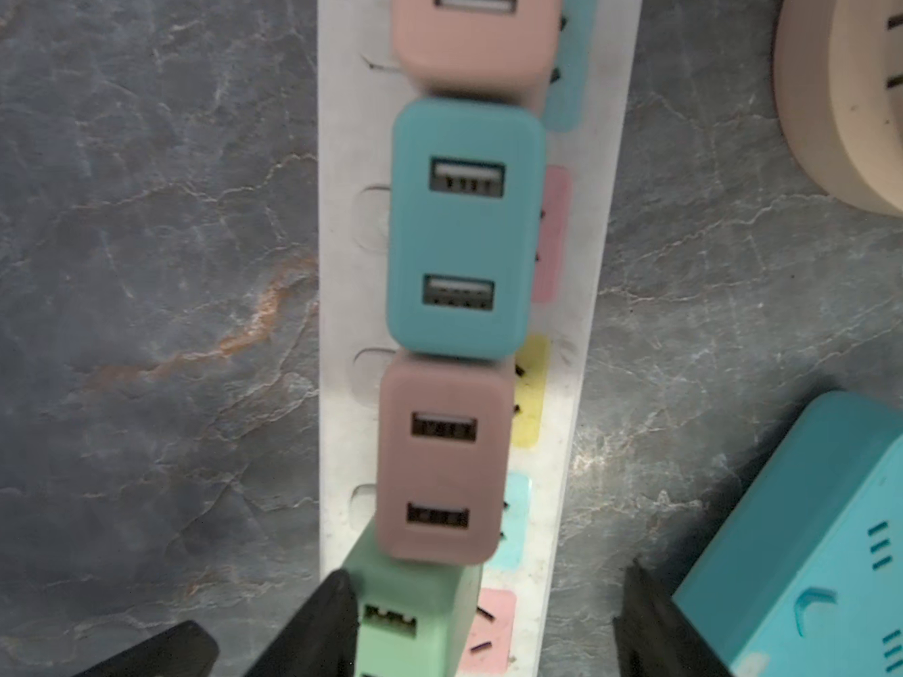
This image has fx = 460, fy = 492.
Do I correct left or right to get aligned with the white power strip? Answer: left
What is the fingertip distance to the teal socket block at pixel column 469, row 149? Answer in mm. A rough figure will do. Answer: 84
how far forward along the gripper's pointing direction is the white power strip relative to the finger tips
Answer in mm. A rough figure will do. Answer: 67
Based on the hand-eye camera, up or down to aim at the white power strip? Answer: up
